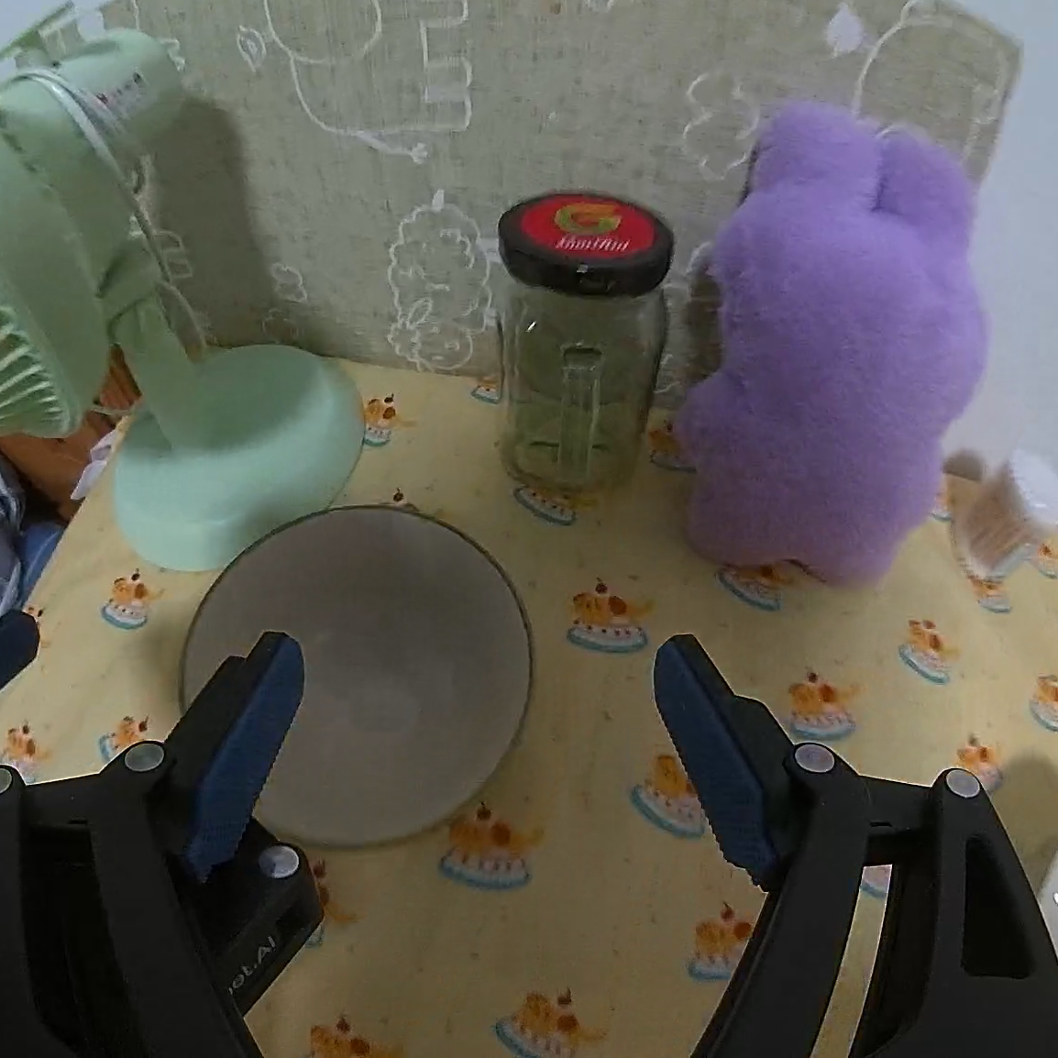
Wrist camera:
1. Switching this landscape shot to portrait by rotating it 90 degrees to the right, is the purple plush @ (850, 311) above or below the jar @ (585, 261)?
Below
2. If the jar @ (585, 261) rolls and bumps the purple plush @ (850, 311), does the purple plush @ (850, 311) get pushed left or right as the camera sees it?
Right
